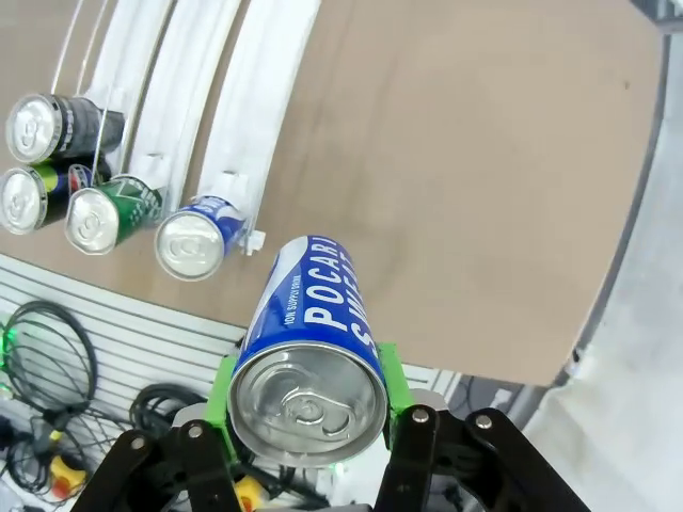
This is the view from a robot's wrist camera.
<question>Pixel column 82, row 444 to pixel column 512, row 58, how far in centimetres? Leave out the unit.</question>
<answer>99.2</answer>
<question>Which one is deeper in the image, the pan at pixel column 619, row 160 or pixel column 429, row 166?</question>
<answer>can't see any pan</answer>
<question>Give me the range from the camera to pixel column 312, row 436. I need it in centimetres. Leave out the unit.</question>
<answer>11.7</answer>
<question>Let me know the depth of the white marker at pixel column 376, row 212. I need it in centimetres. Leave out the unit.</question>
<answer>not in view</answer>
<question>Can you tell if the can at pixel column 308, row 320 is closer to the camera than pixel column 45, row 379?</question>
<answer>yes</answer>
